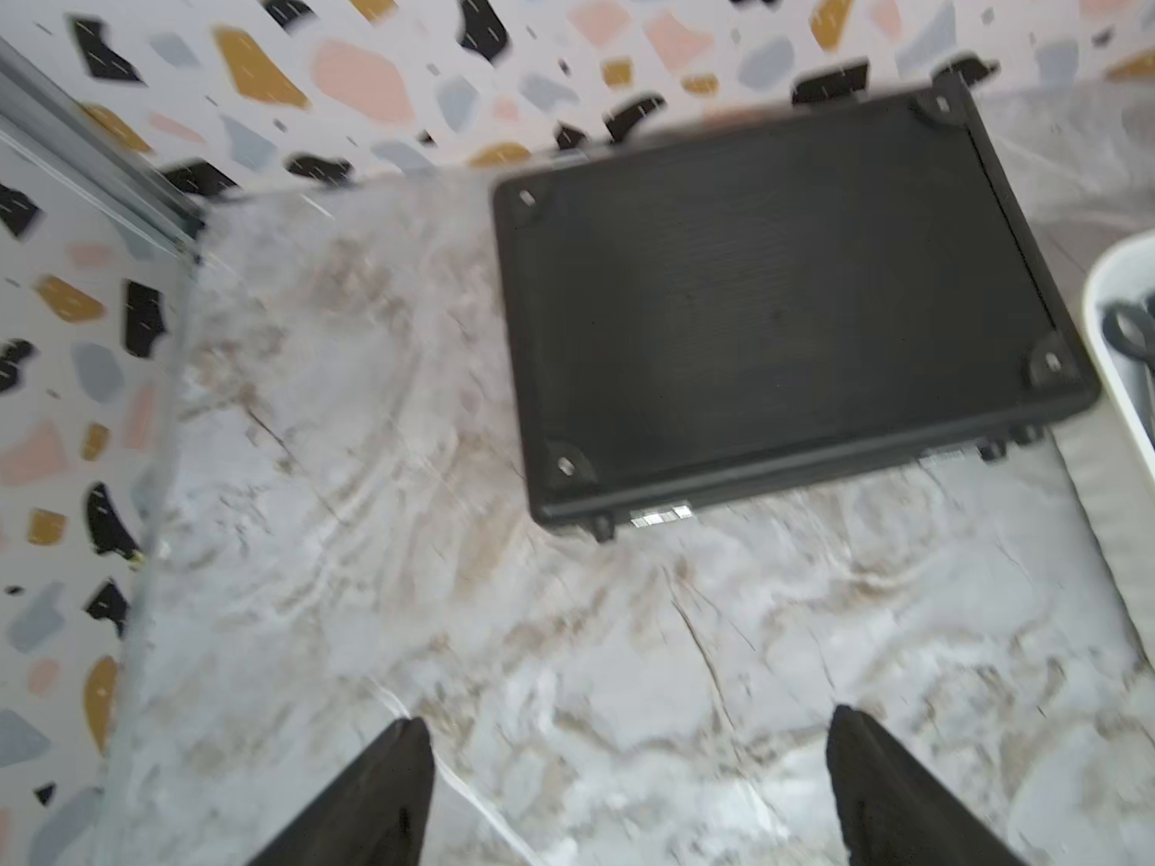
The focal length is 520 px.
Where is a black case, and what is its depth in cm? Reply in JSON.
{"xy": [780, 321], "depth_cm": 27.2}
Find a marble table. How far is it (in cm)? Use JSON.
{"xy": [382, 592], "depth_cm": 31.0}
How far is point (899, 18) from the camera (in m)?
0.34
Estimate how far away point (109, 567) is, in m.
0.35
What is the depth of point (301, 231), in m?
0.39
